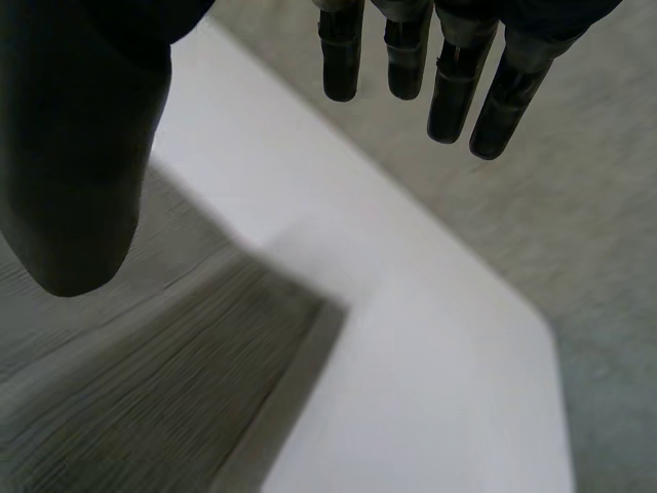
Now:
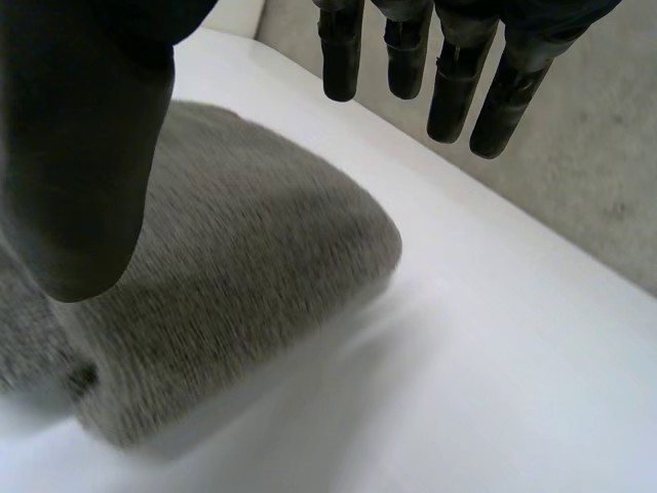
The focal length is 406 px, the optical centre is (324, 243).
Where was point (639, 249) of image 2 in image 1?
[374, 126]
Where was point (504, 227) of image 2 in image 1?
[244, 94]
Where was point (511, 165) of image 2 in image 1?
[274, 33]
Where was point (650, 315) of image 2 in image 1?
[365, 185]
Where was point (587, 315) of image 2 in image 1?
[288, 178]
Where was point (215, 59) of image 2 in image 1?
out of view
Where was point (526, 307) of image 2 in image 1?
[209, 164]
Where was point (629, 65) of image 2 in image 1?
out of view
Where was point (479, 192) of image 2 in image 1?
[237, 59]
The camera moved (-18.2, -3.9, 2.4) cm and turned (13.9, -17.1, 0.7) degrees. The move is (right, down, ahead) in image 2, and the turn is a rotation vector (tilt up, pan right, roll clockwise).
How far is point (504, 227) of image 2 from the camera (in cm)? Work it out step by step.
Same point in image 1: (244, 94)
Lens distortion: small
With the camera's turn undone = (244, 94) rotated by (-13.9, 17.1, -0.7) degrees = (367, 201)
Shift in x = 367 − 504 = -137 px
Pixels from centre = 367 − 324 = 43 px
Depth = (focal length × move right − pixels from centre × move ahead) / shift = (406 × (-18.2) − 43 × 2.4) / (-137) = (-7389.2 − 103.2) / (-137) = -7492.4 / (-137) = 54.7 cm
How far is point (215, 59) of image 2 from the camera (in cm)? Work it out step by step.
Same point in image 1: out of view, so can't triangulate
Depth by eye ≈ 65.1 cm
